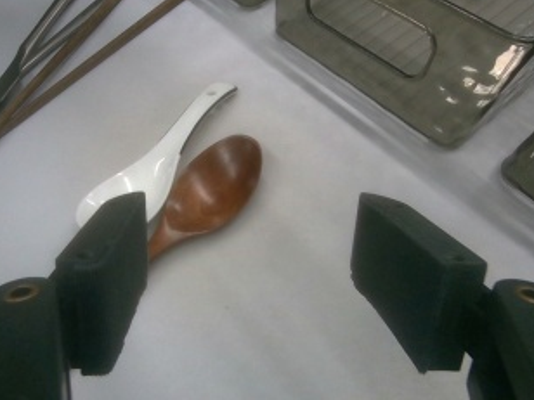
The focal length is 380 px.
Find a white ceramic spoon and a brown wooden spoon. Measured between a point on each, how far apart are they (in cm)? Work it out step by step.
White ceramic spoon: pixel (146, 177), depth ≈ 21.4 cm
Brown wooden spoon: pixel (215, 184), depth ≈ 19.9 cm
Offset across the image ≈ 3.9 cm
Depth offset = 21.4 - 19.9 = 1.5 cm
Total distance = sqrt(offset across the image^2 + depth offset^2) = sqrt(3.9^2 + 1.5^2) = 4.2 cm
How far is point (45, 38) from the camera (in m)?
0.303
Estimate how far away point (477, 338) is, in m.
0.065
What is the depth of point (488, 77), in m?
0.169
